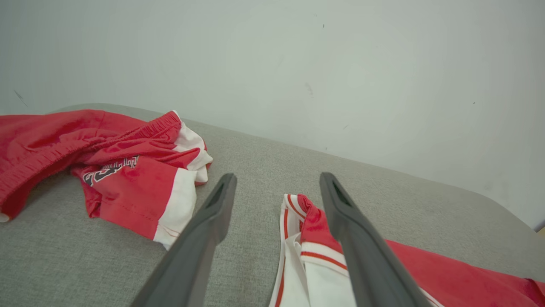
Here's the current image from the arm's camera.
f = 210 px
The surface at (x=387, y=90) is less than 1.2 meters from camera, true? Reply YES or NO.
YES
How far away does the surface at (x=441, y=292) sit from the point where this was shot? Round it.
0.19 meters
Range to the surface at (x=493, y=224)? Round it.
0.37 meters
Order the surface at (x=368, y=131) and the surface at (x=156, y=78) by distance to the camera: which is closest?
the surface at (x=156, y=78)
